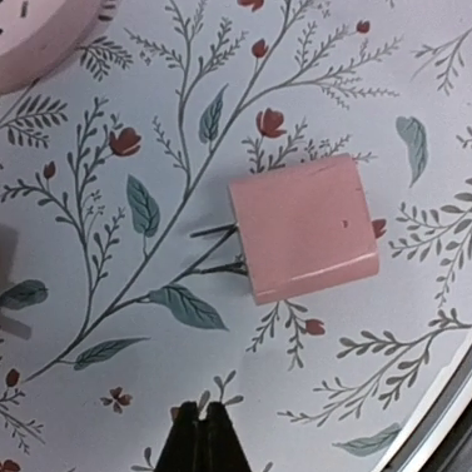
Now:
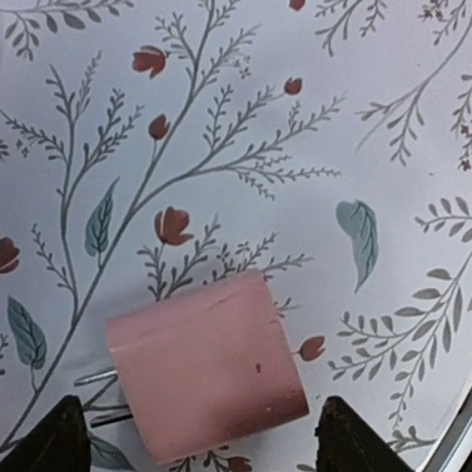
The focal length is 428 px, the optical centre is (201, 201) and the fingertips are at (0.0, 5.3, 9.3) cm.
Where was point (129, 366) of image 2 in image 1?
[246, 215]
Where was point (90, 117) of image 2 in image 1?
[204, 37]
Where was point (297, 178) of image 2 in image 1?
[366, 95]
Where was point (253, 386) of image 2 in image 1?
[341, 238]
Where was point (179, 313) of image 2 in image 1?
[286, 175]
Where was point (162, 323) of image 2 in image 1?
[273, 182]
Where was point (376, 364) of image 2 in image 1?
[425, 249]
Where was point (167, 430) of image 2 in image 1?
[272, 270]
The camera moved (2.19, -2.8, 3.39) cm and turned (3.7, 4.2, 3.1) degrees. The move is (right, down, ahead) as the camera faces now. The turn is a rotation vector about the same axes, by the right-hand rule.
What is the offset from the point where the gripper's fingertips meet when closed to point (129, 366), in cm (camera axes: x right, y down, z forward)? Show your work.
In image 1: (246, 215)
Lens distortion: too large to triangulate
Depth by eye ≈ 9.9 cm
Right of the camera ≈ -1.8 cm
Down from the camera ≈ 4.0 cm
Offset = (right, down, depth) - fingertips = (-1.8, 4.0, 9.9) - (0.0, 5.3, 9.3) = (-1.8, -1.3, 0.6) cm
Between the fingers? maybe
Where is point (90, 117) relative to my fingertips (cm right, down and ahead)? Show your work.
In image 1: (204, 37)
Lens distortion: small
Corrected for the turn = (204, 37) rotated by (-3.7, -4.2, -3.1) degrees = (165, 68)
Parallax in x = 165 - 90 = 75 px
Pixels from centre = 165 - 201 = -36 px
Depth = (focal length × move right - pixels from centre × move ahead) / parallax = (428 × 2.19 - (-36) × 3.39) / 75 = (937.32 - (-122.04)) / 75 = 1059.36 / 75 = 14.1 cm
Right of the camera ≈ -3.8 cm
Down from the camera ≈ -2.9 cm
Offset = (right, down, depth) - fingertips = (-3.8, -2.9, 14.1) - (0.0, 5.3, 9.3) = (-3.8, -8.2, 4.8) cm
Between the fingers? no
